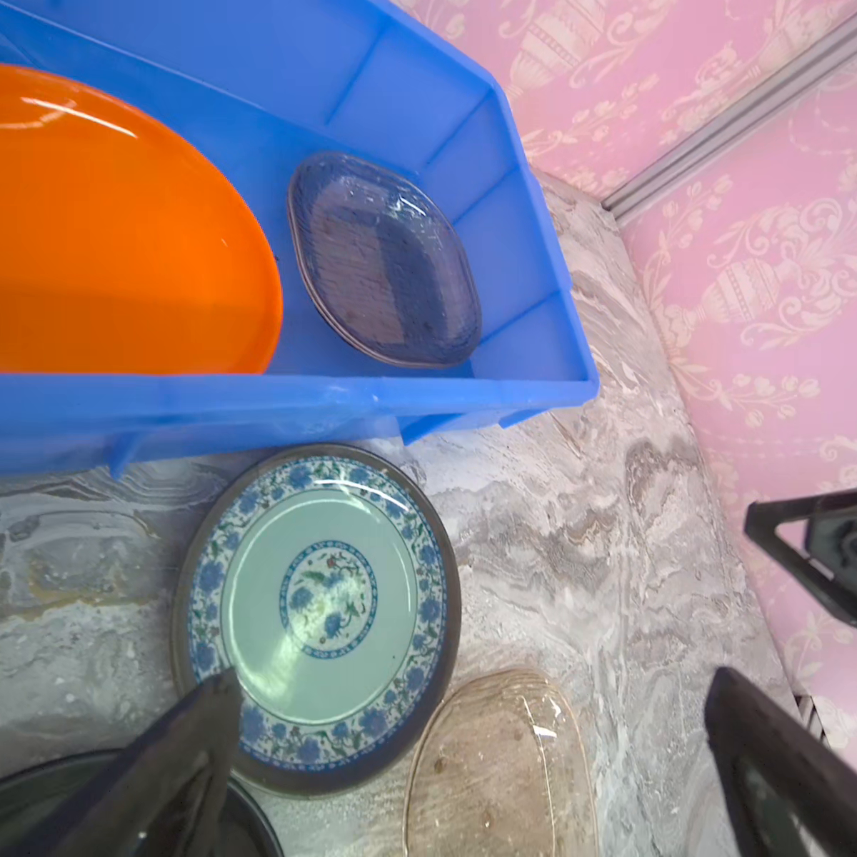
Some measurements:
To look directly at the blue plastic bin near (276,81), should a person facing the camera head-on turn right or left?
right
Which side, left or right, should the arm veer to deliberately nudge the orange plate near (18,230)?
left
If you were moving the blue plastic bin near (276,81) instead, would you move it left or right, as the camera sees it, to put it dead centre?
right
